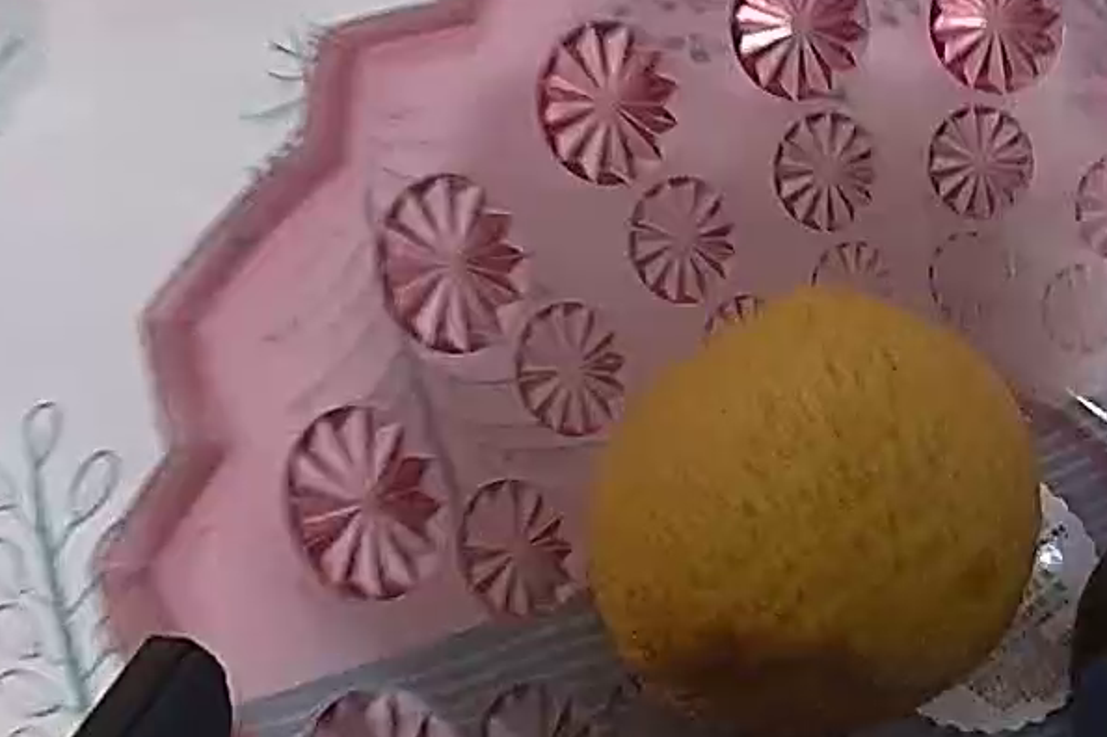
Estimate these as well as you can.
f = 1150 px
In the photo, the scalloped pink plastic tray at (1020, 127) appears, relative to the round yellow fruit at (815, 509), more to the right.
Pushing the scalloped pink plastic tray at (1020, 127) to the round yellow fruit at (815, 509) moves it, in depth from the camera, closer
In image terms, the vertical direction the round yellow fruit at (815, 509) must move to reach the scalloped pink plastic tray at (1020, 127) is up.
